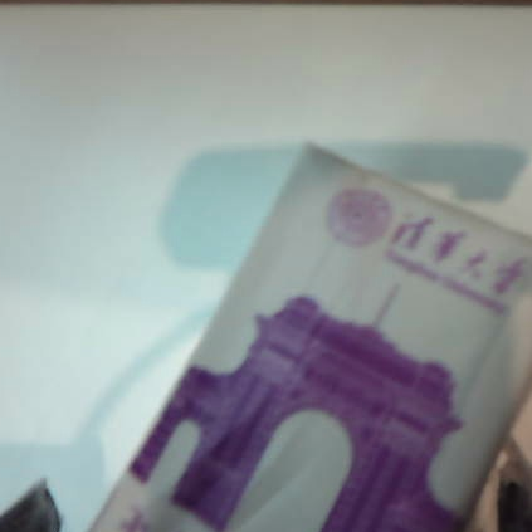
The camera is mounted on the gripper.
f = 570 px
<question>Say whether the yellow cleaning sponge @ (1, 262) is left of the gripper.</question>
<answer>I can't tell, because I don't see any yellow cleaning sponge.</answer>
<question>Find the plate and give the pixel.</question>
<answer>I don't see the plate anywhere in the frame.</answer>
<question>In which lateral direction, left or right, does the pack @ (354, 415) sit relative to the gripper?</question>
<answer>right</answer>
